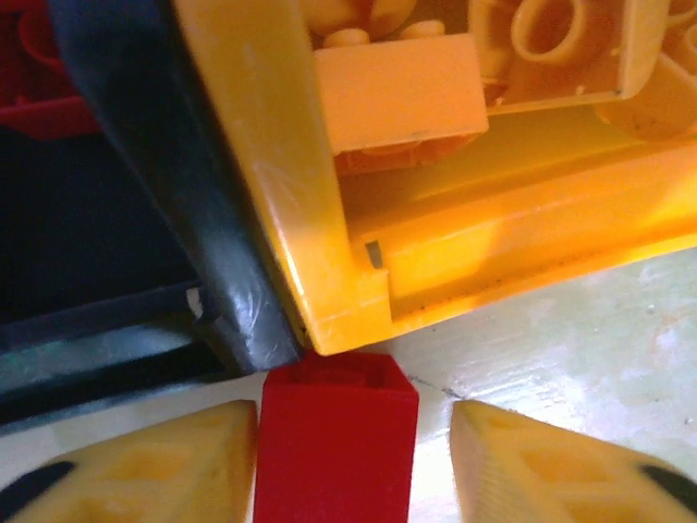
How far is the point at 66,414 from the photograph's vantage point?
0.082 m

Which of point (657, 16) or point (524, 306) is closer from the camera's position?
point (657, 16)

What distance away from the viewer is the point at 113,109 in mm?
38

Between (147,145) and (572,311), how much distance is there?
11.8 centimetres

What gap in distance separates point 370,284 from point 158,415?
3.15 inches

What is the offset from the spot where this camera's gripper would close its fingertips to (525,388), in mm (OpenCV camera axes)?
(49, 6, 26)

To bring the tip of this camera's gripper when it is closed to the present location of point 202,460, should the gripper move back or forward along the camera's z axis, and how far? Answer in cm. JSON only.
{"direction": "back", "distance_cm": 3.1}

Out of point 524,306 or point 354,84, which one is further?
point 524,306

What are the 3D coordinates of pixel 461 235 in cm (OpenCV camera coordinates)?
(1.9, -0.4, 7.2)

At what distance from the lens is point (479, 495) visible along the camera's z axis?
0.073 m

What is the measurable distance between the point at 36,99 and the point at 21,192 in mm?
29

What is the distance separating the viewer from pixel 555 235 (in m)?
0.078

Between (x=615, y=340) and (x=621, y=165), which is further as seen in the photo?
(x=615, y=340)

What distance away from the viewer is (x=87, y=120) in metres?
0.096

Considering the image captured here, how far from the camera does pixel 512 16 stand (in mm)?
86

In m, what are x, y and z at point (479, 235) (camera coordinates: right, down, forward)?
(0.022, -0.004, 0.073)

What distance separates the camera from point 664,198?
7.9 cm

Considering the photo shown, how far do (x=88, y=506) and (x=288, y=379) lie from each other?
3.9 centimetres

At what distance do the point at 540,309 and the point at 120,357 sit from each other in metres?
0.105

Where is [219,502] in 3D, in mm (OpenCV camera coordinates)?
(-21, 39, 69)

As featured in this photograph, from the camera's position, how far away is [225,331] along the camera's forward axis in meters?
0.070

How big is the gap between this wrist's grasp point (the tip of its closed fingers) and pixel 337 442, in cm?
1.2

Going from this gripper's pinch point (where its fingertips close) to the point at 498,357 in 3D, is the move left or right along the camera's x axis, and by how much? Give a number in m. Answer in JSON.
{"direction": "right", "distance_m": 0.041}

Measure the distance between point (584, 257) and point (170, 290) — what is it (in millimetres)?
78

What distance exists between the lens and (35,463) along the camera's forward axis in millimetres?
112
